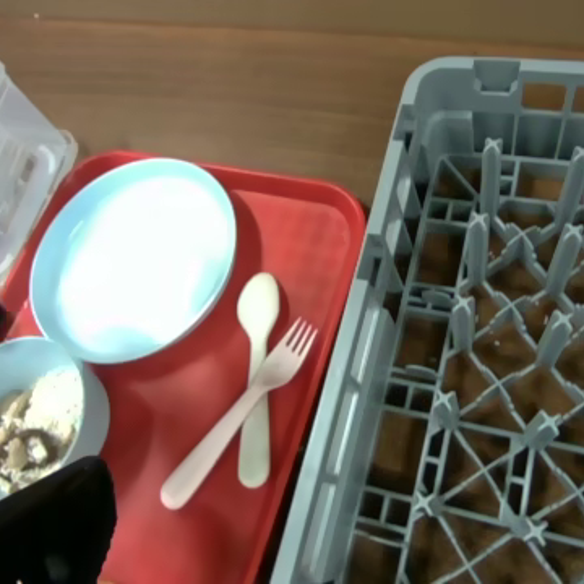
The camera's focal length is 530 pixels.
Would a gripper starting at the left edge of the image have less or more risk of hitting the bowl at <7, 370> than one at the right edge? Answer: more
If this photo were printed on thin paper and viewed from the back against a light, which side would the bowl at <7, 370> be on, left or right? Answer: right
